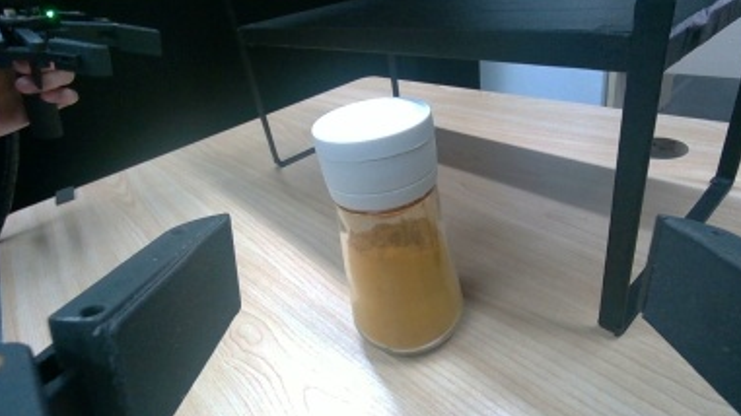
For it to be horizontally centred in the picture, the black rack near (x=623, y=22) would have to travel to the left.
In this photo, the way the black rack near (x=623, y=22) must go, left or right, to reach the white lid is left.
Toward the white lid, the black rack near (x=623, y=22) must move in the image in this vertical direction: down.
